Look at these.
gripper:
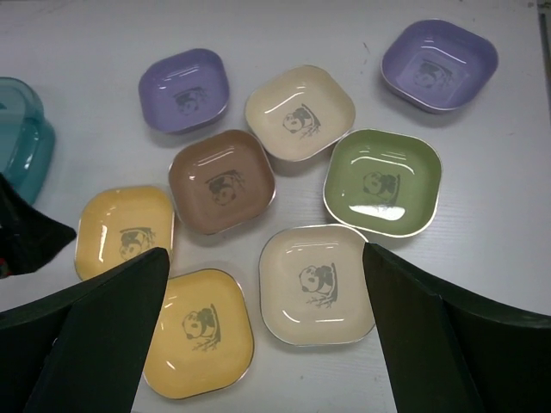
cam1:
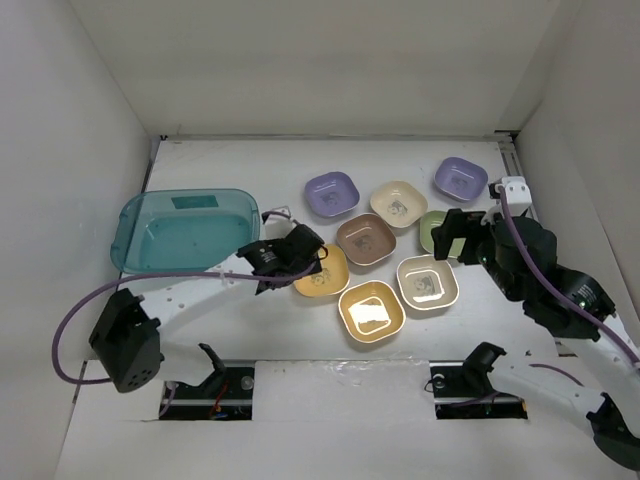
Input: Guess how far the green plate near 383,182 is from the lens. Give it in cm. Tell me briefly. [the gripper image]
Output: Roughly 47 centimetres.
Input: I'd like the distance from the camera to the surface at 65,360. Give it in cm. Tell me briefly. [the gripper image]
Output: About 8 centimetres from the camera.
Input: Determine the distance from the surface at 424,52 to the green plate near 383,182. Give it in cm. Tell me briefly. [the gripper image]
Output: 23 centimetres or so.
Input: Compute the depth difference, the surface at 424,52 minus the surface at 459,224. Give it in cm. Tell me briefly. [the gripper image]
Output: Around 8 centimetres deeper.
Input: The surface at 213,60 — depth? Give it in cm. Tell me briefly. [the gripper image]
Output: Maybe 55 centimetres.
